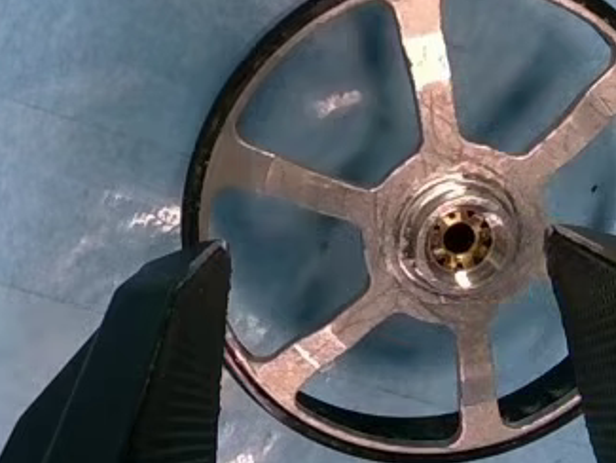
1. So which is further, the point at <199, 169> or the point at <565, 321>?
point at <199, 169>
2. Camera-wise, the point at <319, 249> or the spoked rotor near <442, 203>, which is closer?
spoked rotor near <442, 203>
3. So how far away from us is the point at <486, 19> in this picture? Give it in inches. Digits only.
5.3
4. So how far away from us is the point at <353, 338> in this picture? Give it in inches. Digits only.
4.9
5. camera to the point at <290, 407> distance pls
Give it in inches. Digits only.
5.1
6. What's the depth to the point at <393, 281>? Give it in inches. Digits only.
4.8
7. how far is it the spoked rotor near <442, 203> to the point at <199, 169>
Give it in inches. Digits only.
1.6
